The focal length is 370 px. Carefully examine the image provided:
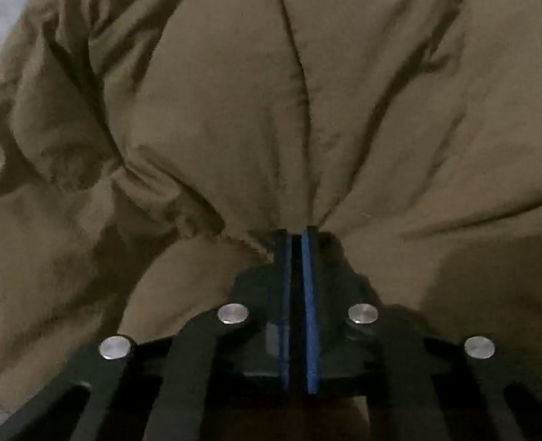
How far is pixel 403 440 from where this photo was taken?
0.05m

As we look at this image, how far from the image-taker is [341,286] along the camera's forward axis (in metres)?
0.10

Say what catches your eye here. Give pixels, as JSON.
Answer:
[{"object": "brown puffer jacket", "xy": [414, 78]}]

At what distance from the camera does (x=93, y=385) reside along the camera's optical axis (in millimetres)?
65

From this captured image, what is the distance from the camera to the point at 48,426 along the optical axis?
0.06 metres

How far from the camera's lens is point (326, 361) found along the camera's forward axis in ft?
0.24

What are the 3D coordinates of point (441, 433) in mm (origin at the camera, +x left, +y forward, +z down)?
(-27, 51, 37)

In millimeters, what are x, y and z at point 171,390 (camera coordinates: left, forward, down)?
(19, 64, 33)

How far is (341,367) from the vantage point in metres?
0.07

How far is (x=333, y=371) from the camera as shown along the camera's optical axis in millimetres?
72

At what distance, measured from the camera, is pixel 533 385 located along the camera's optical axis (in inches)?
2.21
